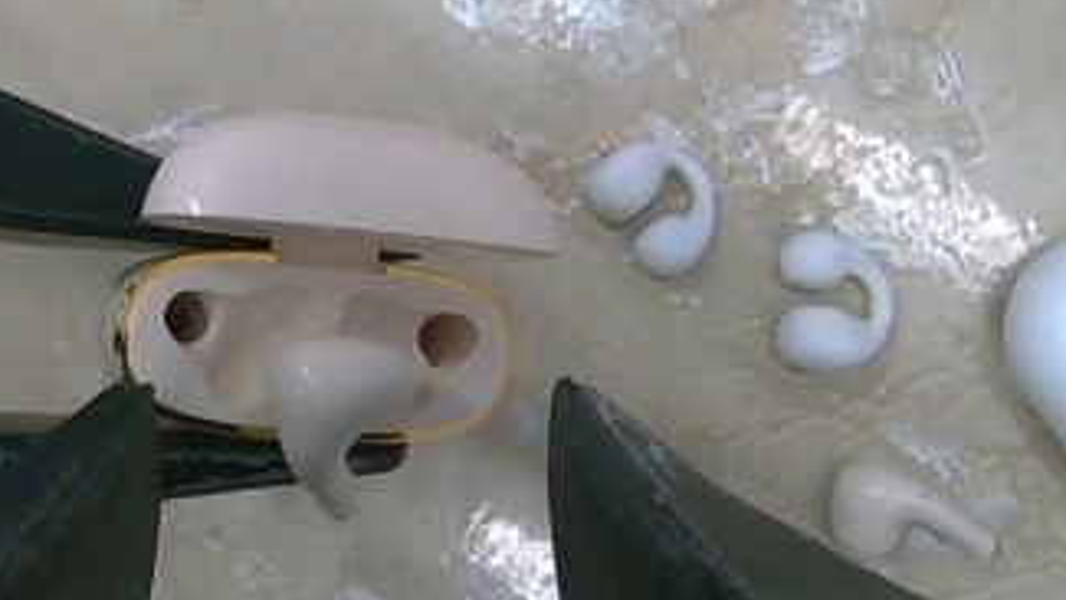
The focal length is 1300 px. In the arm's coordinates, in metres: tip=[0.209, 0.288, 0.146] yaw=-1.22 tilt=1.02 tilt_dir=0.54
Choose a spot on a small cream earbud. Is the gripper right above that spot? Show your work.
Small cream earbud: at (877, 506)
Spot straight below the gripper: (395, 410)
Gap right in the image ~ 0.066 m
Gap up in the image ~ -0.019 m
Image right, in the arm's axes = (cos(yaw), sin(yaw)) = (cos(-1.22), sin(-1.22)) = (0.344, -0.939)
Image up, in the arm's axes = (-sin(yaw), cos(yaw)) = (0.939, 0.344)
Move = gap right * image right + gap up * image up = 0.066 * (0.344, -0.939) + (-0.019) * (0.939, 0.344) = (0.005, -0.069) m
Goal = tip + move = (0.209, 0.288) + (0.005, -0.069) = (0.214, 0.219) m
Distance to move = sqrt(0.005**2 + (-0.069)**2) = 0.069 m
Lined up (within 0.02 m)? 0.069 >= 0.02, so no
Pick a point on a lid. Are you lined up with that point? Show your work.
Lid: at (388, 185)
Spot straight below the gripper: (395, 410)
Gap right in the image ~ 0.004 m
Gap up in the image ~ 0.026 m
Image right, in the arm's axes = (cos(yaw), sin(yaw)) = (cos(-1.22), sin(-1.22)) = (0.344, -0.939)
Image up, in the arm's axes = (-sin(yaw), cos(yaw)) = (0.939, 0.344)
Move = gap right * image right + gap up * image up = 0.004 * (0.344, -0.939) + 0.026 * (0.939, 0.344) = (0.026, 0.005) m
Goal = tip + move = (0.209, 0.288) + (0.026, 0.005) = (0.235, 0.293) m
Distance to move = sqrt(0.026**2 + 0.005**2) = 0.026 m
Lined up (within 0.02 m)? 0.026 >= 0.02, so no
